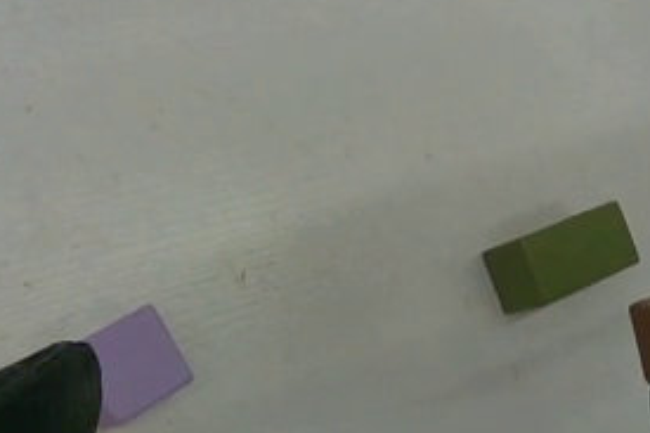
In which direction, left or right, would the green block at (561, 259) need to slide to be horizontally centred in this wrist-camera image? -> left
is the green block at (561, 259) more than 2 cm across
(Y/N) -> Y
